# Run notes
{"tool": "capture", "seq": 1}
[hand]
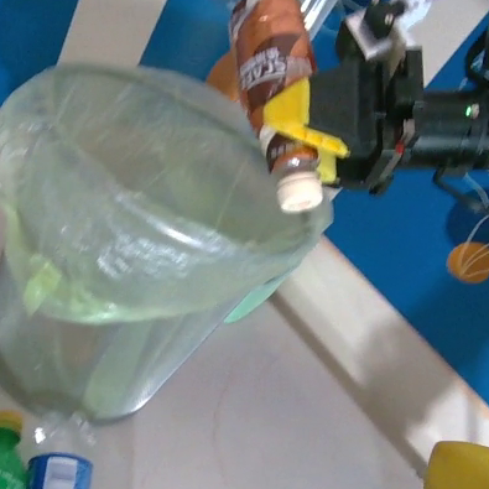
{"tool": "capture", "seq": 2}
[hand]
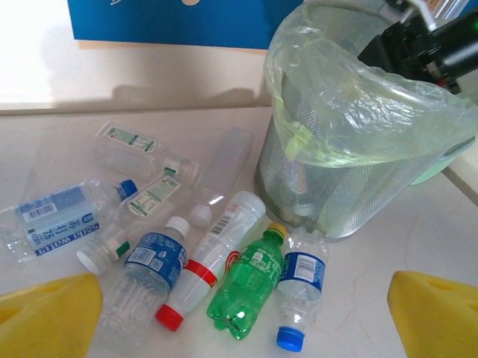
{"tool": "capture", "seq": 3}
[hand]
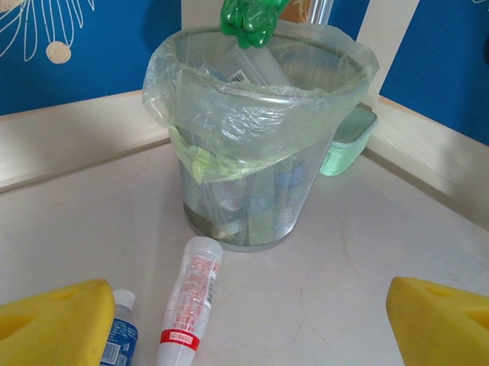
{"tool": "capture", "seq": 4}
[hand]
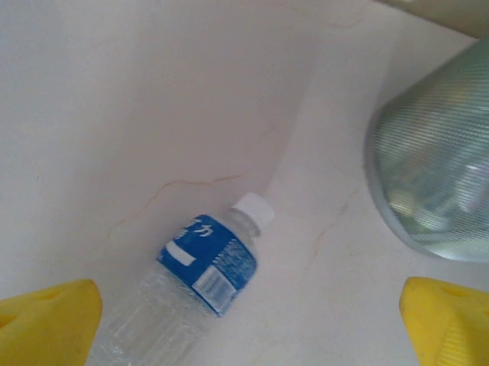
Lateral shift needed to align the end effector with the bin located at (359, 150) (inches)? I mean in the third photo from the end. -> Relative to the jaws, the side-to-side position of the bin located at (359, 150) is 4.8 in right.
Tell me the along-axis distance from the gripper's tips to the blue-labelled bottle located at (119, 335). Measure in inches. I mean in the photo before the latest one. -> Looking down the gripper's axis, the fingertips are behind the blue-labelled bottle located at (119, 335) by 5.8 in.
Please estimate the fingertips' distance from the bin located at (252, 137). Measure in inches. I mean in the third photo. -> From the end effector fingertips to the bin located at (252, 137) it is 9.3 in.
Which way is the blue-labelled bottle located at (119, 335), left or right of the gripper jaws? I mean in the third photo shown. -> The side of the gripper that the blue-labelled bottle located at (119, 335) is on is the left.
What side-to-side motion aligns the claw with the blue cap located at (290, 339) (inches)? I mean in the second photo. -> With respect to the gripper tips, the lateral displacement of the blue cap located at (290, 339) is 2.2 in right.
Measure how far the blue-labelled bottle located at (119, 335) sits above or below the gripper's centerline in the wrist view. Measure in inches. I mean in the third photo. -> According to the wrist camera, the blue-labelled bottle located at (119, 335) sits relative to the claw's center line at 8.5 in down.
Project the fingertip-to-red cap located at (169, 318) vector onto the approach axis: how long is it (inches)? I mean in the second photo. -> Looking down the gripper's axis, the fingertips are behind the red cap located at (169, 318) by 6.2 in.
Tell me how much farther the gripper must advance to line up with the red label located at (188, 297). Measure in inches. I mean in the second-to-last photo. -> The forward distance from the fingertips along the gripper's pointing direction to the red label located at (188, 297) is 7.8 in.
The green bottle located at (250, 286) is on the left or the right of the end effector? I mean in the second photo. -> To bring the tool in line with the green bottle located at (250, 286), nudge it right.
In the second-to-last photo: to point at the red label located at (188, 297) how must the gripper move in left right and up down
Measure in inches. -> The in-plane displacement between the gripper axis and the red label located at (188, 297) amounts to 2.8 in left and 8.4 in down.
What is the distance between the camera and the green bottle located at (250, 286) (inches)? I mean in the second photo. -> The range from the camera to the green bottle located at (250, 286) is 13.6 in.
